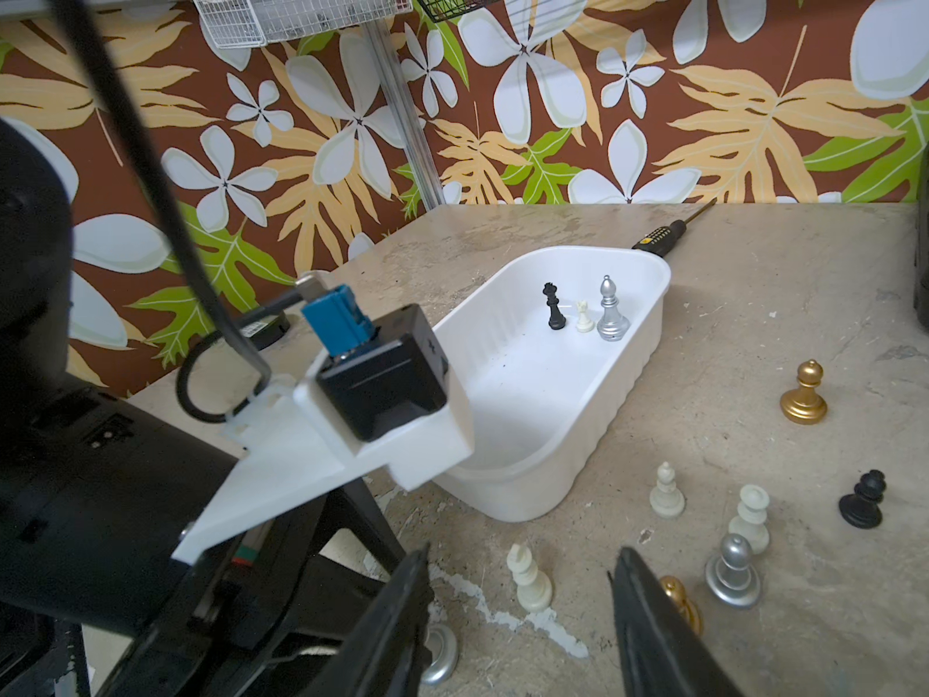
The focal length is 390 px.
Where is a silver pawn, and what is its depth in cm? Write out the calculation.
Location: (731, 574)
Endpoints: (705, 580), (753, 567)
Span in pixels = sqrt((753 - 705)**2 + (580 - 567)**2) = 50 px
Physical span ~ 2.5 cm
Distance = focal length * physical span / span in pixels = 390 * 2.5 / 50 = 19.5 cm
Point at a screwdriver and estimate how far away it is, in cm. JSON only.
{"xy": [666, 238], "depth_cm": 44.7}
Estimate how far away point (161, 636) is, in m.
0.099
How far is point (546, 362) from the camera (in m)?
0.365
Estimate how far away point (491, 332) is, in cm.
38.3
